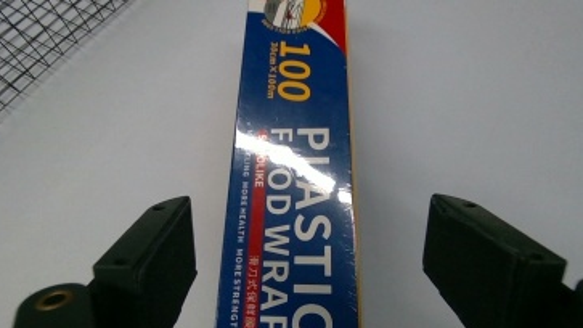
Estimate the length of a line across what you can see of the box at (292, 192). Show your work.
Actual span ~ 5.0 cm
Endpoints: (228, 192), (352, 192)
Apparent span = 352 - 228 = 124 px
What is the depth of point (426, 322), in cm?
16.9
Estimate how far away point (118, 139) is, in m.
0.222
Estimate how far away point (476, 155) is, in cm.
19.8
